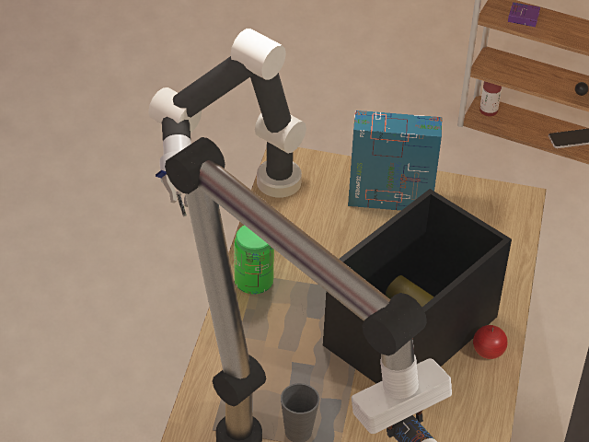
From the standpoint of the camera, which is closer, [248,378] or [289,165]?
[248,378]

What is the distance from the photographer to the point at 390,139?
2.979 meters

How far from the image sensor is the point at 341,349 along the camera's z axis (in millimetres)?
2792

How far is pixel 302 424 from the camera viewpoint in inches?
102.98

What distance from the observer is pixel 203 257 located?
2357mm

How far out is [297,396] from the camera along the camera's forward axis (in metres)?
2.653

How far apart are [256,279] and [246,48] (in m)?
0.458

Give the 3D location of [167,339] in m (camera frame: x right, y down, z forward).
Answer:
(-0.355, 0.331, 4.065)

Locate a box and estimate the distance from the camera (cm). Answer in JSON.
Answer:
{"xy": [393, 158], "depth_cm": 301.5}

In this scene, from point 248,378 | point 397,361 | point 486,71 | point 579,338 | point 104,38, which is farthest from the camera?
point 104,38

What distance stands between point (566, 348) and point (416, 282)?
1.258 metres

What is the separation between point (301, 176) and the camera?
314.3 cm

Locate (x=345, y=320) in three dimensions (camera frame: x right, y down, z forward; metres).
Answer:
(0.096, 0.188, 2.731)

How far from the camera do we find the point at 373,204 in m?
3.111

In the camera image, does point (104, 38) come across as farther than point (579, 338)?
Yes

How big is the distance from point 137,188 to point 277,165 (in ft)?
4.869

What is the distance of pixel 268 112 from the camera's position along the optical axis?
2964 millimetres

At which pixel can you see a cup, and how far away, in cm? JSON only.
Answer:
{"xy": [299, 411], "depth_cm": 267.7}

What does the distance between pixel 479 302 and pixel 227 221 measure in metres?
1.723
